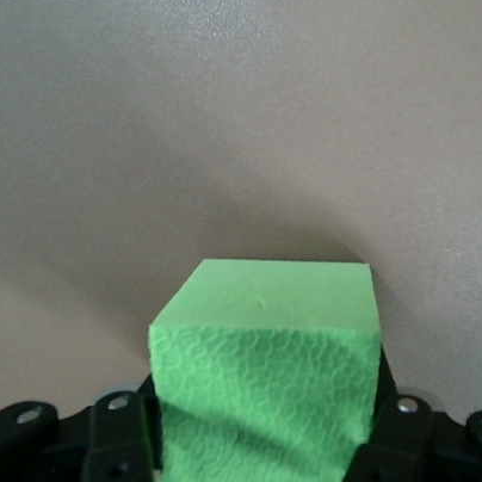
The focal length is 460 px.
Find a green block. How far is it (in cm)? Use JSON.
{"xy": [264, 347], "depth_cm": 10.9}
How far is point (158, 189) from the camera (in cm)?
16.8
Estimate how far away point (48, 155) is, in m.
0.168
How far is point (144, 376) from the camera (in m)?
0.177
